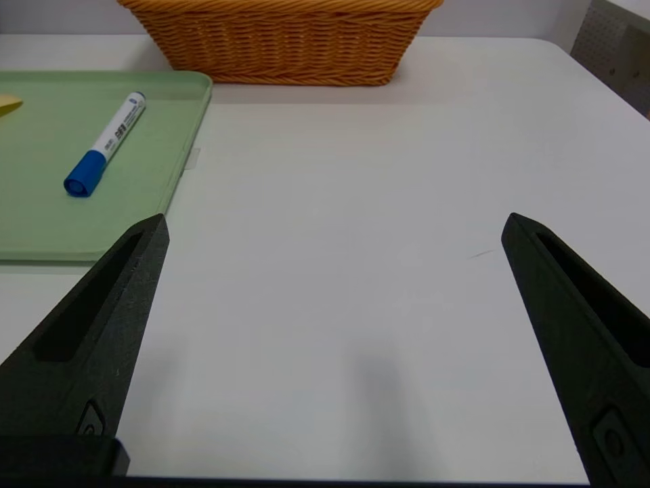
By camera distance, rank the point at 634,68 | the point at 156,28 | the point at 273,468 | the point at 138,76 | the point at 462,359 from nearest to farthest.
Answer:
1. the point at 273,468
2. the point at 462,359
3. the point at 156,28
4. the point at 138,76
5. the point at 634,68

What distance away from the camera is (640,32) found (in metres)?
0.772

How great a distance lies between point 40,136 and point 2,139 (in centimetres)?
3.0

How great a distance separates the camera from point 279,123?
0.391 meters

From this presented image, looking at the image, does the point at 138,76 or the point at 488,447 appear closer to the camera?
the point at 488,447

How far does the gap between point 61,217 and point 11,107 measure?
189mm

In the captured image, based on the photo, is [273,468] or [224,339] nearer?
[273,468]

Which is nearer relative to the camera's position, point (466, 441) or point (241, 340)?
point (466, 441)

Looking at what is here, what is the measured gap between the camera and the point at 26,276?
0.242 meters

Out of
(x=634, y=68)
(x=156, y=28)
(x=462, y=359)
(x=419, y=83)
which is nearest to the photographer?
(x=462, y=359)

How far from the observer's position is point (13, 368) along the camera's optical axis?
6.6 cm

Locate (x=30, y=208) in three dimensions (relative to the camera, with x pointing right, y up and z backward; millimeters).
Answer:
(-200, 24, -284)

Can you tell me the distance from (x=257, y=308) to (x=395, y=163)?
0.177 m

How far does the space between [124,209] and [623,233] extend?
0.330 meters

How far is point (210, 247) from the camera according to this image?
0.880 feet

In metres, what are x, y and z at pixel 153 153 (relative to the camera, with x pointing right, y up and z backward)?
(-0.137, 0.072, -0.341)

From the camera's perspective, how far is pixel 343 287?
25.0cm

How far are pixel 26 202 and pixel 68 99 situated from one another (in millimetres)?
167

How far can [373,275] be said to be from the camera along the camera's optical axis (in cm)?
25.7

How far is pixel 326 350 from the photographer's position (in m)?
0.217

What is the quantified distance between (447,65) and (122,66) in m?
0.367

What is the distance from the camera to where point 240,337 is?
22.1cm

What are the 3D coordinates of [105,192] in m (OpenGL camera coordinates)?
(-0.155, 0.037, -0.301)
